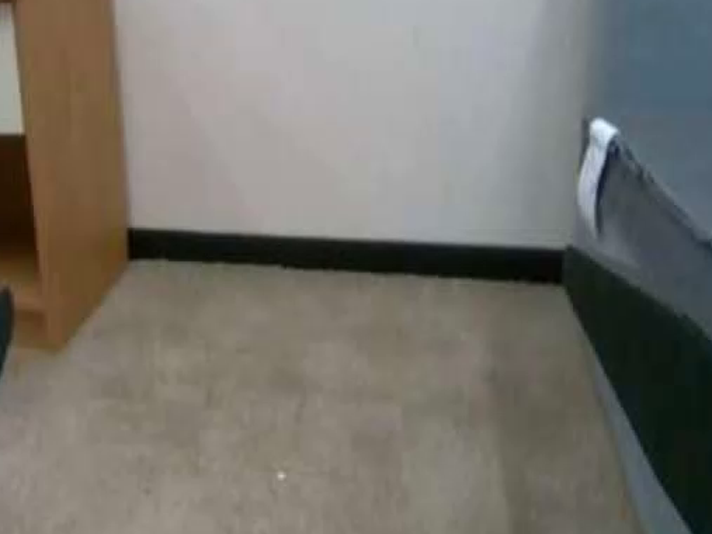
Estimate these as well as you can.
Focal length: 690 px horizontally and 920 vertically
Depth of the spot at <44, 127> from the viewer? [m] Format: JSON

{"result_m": 0.983}

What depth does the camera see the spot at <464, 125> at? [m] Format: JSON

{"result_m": 1.222}

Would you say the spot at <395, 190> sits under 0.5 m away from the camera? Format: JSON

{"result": false}

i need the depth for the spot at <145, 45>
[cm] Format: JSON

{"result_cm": 122.4}

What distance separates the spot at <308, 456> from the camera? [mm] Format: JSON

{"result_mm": 880}

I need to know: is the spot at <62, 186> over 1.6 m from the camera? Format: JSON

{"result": false}

